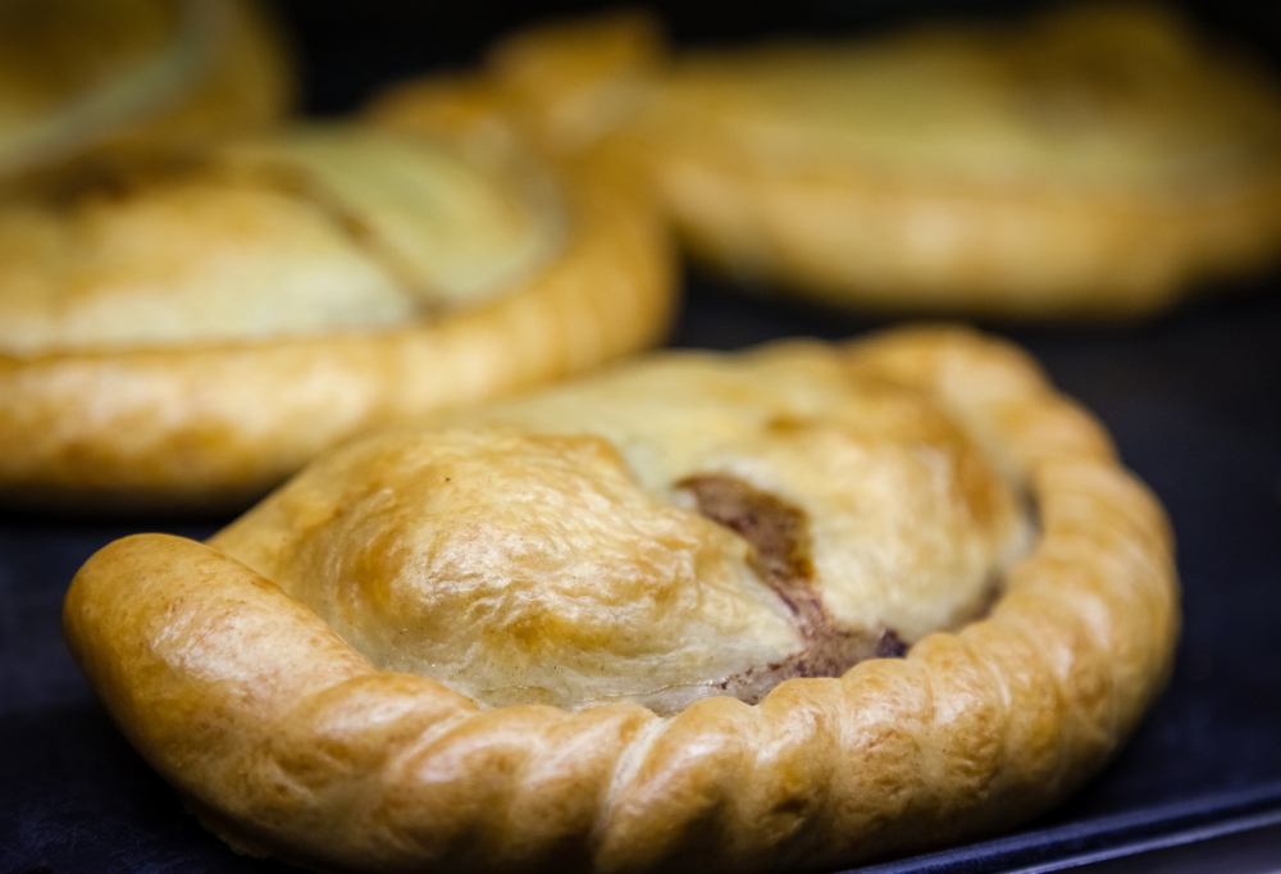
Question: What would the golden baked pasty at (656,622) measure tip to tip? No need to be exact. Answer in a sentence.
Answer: A ruler laid along the golden baked pasty at (656,622) would read about 185 millimeters.

